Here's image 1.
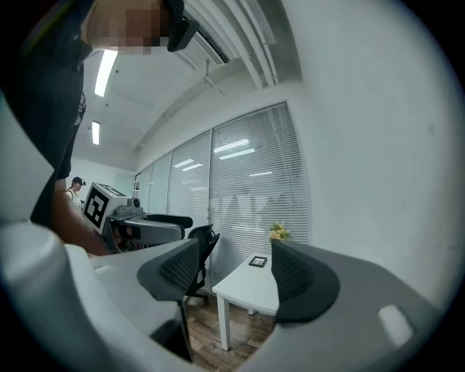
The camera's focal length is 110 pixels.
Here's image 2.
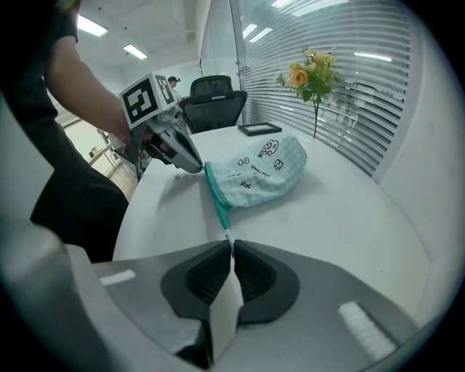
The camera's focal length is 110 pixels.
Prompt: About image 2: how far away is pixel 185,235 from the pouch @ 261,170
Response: 163 mm

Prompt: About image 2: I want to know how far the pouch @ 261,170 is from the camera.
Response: 193 mm

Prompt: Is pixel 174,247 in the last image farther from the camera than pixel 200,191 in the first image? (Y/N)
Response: N

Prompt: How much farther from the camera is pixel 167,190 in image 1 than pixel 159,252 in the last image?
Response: 1879 mm

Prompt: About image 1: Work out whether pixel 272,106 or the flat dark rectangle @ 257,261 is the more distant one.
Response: pixel 272,106

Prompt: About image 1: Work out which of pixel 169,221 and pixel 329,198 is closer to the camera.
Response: pixel 169,221

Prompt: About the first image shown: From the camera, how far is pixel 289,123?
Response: 1031 mm

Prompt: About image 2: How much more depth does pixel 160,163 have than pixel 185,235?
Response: 165 mm

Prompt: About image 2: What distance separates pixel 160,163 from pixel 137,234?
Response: 237 mm

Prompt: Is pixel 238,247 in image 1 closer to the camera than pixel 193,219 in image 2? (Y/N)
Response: N

